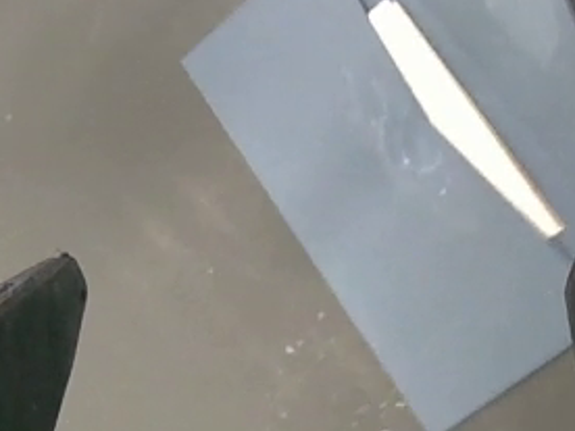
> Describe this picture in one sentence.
A flat blue-grey rectangular sheet or panel with a pale, elongated piece on it lies on a dull brownish-grey surface, with dark gripper fingers at the edges of the view.
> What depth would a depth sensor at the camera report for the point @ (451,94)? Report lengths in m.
Somewhere near 0.354 m.
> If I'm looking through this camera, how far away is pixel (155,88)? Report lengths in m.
Approximately 0.420 m.
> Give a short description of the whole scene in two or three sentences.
The camera looks down at a dull brownish-grey surface scattered with small pale specks. A flat blue-grey panel lies at an angle on it, with a long, pale, tapering piece near the upper right. Dark gripper fingers show at the left and right edges.
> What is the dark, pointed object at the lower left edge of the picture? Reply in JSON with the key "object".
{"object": "gripper finger"}
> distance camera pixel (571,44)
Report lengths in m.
Its depth is about 0.308 m.
